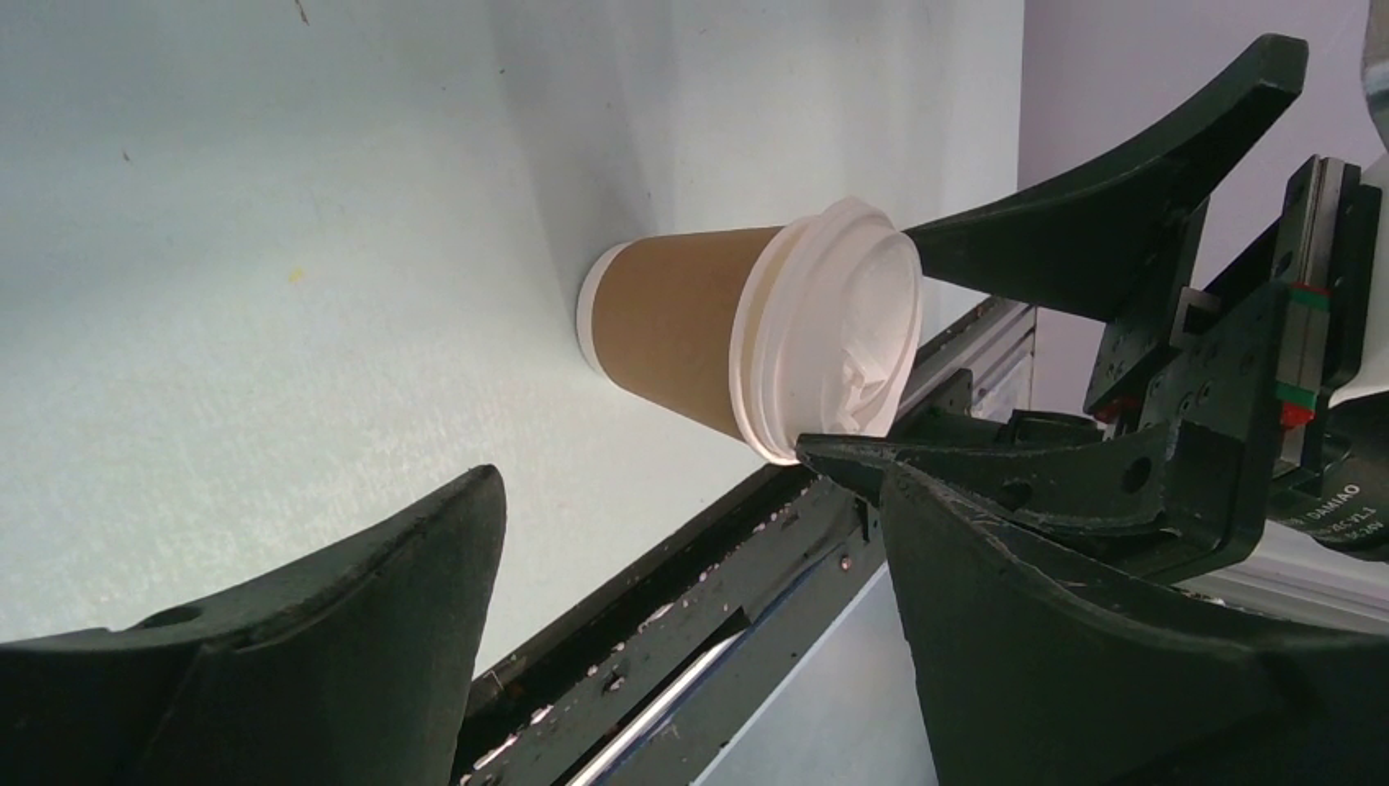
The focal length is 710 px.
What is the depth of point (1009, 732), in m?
0.09
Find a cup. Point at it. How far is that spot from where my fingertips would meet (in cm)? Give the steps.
Where the fingertips would meet: pixel (690, 479), depth ≈ 14.9 cm
Cup: pixel (749, 326), depth ≈ 21.5 cm
Ahead = object depth - fingertip depth = 21.5 - 14.9 = 6.6 cm
Right of the fingertips ≈ 1.7 cm
Down from the fingertips ≈ -3.9 cm
Straight-line distance = sqrt(ahead^2 + right^2 + down^2) = sqrt(6.6^2 + 1.7^2 + (-3.9)^2) = 7.9 cm
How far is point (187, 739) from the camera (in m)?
0.06
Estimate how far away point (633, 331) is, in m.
0.26
